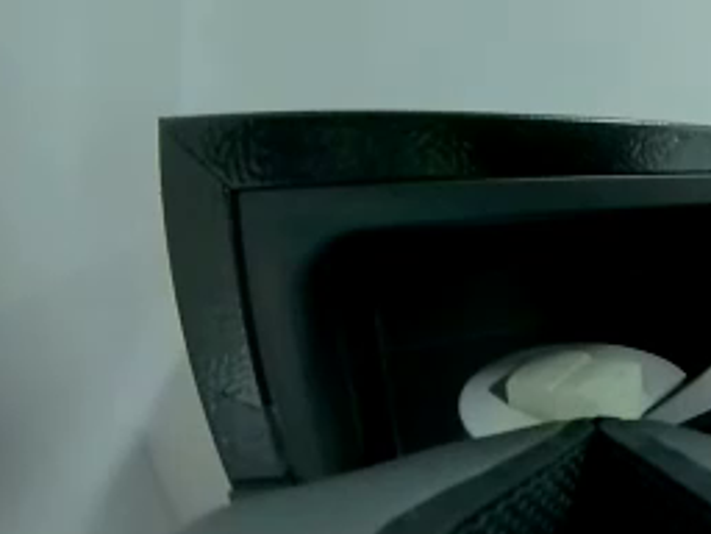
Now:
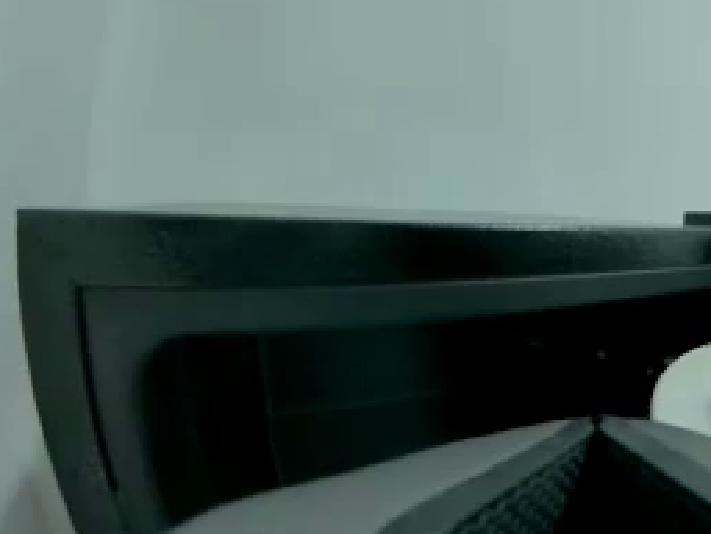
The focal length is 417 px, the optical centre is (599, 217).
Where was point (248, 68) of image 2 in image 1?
[326, 30]
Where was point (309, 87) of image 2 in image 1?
[387, 43]
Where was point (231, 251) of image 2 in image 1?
[367, 145]
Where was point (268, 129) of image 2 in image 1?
[350, 87]
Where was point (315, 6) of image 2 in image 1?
out of view
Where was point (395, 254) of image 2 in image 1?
[527, 147]
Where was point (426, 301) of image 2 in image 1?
[557, 195]
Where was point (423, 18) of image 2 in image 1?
out of view
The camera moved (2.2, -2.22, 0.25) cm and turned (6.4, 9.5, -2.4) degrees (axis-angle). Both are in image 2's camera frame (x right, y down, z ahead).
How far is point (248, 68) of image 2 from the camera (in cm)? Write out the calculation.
Match in image 1: (326, 30)
Lens distortion: too large to triangulate
Depth by eye ≈ 42.3 cm
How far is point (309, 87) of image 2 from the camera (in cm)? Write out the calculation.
Match in image 1: (387, 43)
Lens distortion: too large to triangulate
Depth by eye ≈ 47.9 cm
